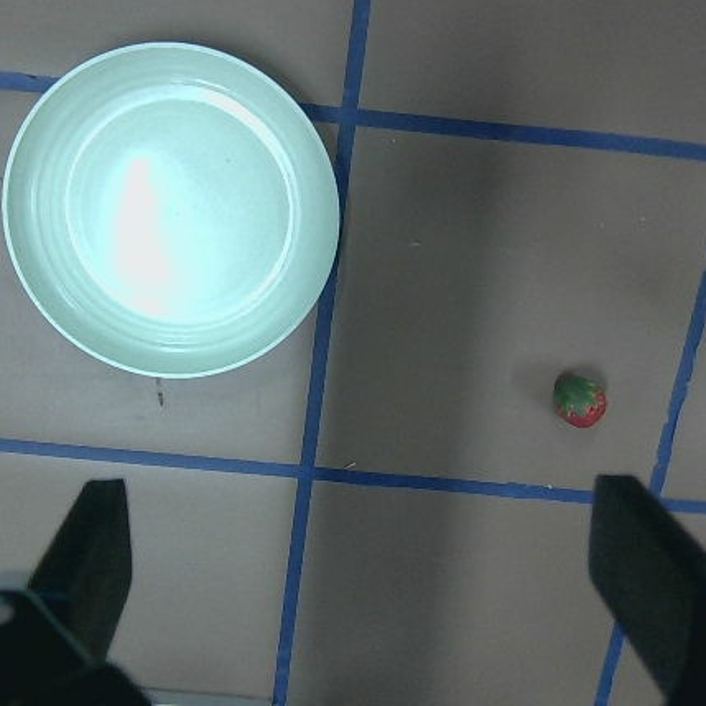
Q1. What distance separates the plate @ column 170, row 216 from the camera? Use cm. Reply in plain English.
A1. The plate @ column 170, row 216 has a depth from the camera of 46.3 cm.

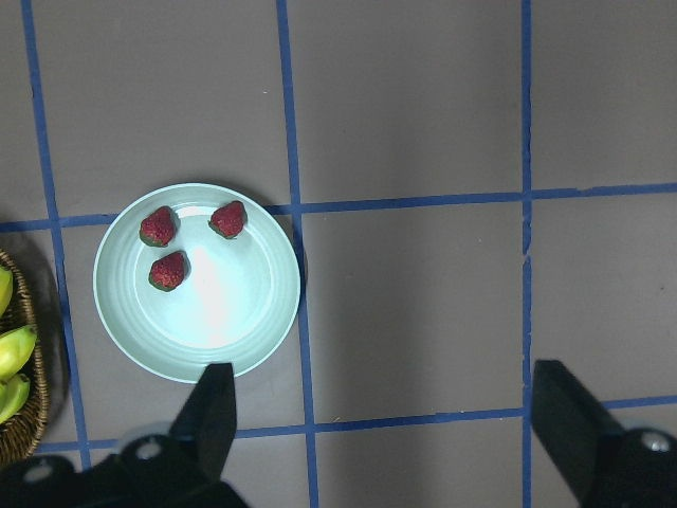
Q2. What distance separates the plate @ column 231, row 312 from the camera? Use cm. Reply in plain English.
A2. The plate @ column 231, row 312 has a depth from the camera of 49.7 cm.

